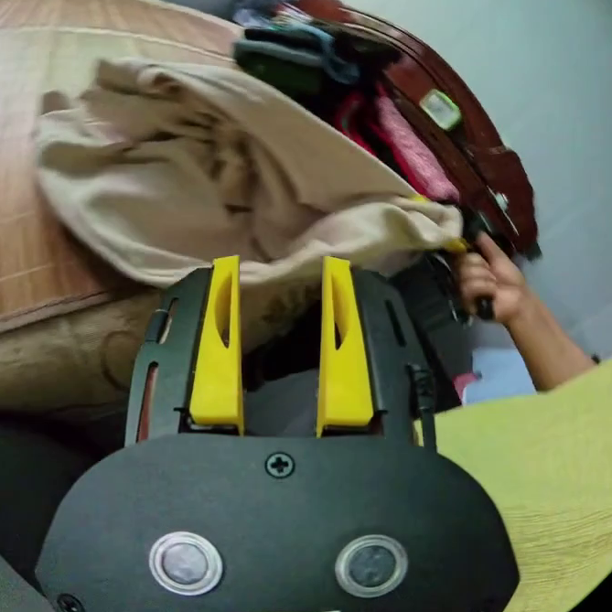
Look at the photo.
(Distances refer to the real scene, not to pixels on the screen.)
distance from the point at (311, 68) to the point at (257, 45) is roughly 28.5cm
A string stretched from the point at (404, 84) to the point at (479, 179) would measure 92.0cm.
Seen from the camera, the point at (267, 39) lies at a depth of 77.2cm.
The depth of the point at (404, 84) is 142.1cm.
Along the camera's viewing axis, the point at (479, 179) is 139.1cm out.
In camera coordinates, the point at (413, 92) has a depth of 142.0cm.
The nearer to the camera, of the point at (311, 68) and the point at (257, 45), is the point at (257, 45).
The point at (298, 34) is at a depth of 79.0cm.
